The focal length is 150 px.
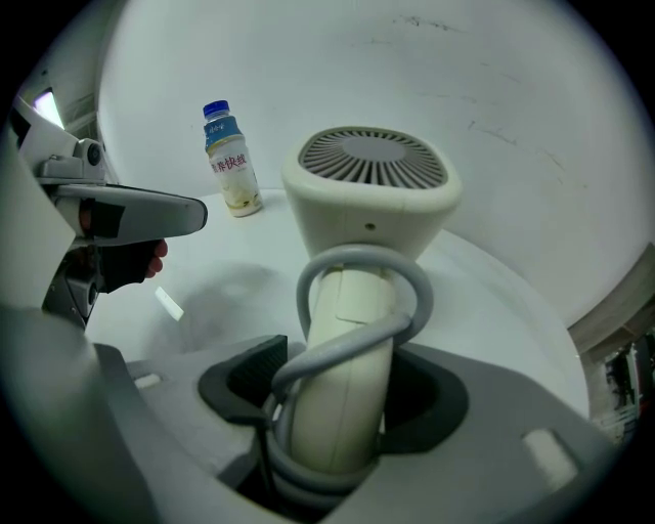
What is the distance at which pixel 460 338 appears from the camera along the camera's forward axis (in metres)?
0.11

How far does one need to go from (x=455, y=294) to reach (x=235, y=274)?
0.26 meters

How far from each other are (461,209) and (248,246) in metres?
0.36

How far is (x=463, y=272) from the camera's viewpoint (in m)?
0.16

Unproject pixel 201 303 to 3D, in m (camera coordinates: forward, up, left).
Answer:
(0.147, -0.046, 0.146)

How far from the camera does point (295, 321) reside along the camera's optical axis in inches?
5.24

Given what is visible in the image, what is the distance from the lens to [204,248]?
21.2cm

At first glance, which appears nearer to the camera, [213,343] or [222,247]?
[213,343]

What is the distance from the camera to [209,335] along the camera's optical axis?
0.12m

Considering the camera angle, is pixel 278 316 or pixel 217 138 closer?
pixel 278 316

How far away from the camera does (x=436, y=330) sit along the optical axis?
120mm

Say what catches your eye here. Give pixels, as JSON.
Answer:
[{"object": "dryer", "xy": [367, 204]}]

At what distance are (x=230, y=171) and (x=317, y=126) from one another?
16.8 centimetres

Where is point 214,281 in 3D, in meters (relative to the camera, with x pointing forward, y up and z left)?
(0.166, -0.023, 0.141)

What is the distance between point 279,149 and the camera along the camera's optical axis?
0.27 metres

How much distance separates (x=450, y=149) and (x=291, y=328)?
12.86 inches

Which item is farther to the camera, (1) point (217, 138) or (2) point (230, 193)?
(2) point (230, 193)

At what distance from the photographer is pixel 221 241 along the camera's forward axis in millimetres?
220
